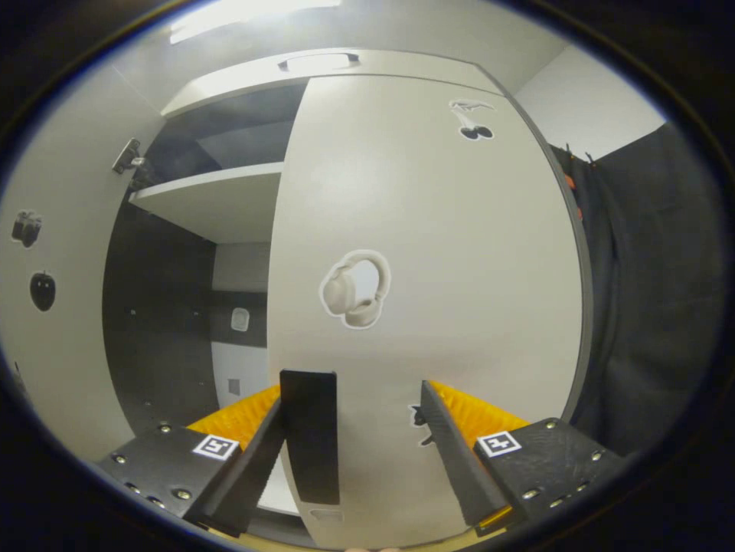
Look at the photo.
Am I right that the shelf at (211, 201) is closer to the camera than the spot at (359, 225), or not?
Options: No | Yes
No
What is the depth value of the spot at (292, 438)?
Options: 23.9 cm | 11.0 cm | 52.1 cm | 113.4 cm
11.0 cm
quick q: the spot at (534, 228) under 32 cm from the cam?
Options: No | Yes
Yes
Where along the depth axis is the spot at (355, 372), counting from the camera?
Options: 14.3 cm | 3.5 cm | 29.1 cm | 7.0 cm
14.3 cm
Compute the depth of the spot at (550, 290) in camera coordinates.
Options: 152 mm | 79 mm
152 mm
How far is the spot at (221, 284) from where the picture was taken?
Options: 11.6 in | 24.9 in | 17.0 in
17.0 in
